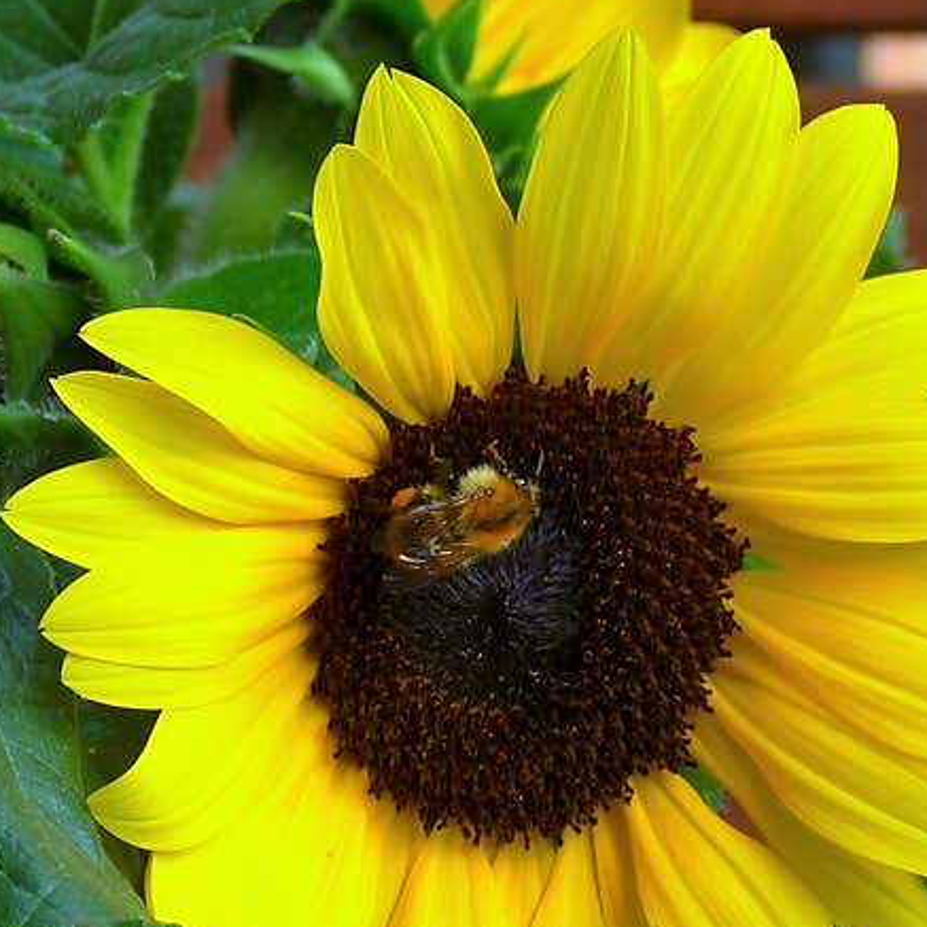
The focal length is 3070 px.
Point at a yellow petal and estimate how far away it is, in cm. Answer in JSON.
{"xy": [902, 474], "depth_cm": 29.7}
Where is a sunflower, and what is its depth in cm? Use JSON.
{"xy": [573, 626], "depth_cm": 32.1}
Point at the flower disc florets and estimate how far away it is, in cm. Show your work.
Pixel: (529, 616)
Edges: (414, 811), (648, 395)
Apparent size = √((648 - 414)² + (811 - 395)²) = 477 px
Real size ≈ 4.9 cm
Distance = focal length · real size / apparent size = 3070 · 4.9 / 477 = 31.5 cm
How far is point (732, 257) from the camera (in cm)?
29.5
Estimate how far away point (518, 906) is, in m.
0.32
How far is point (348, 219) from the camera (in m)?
0.29
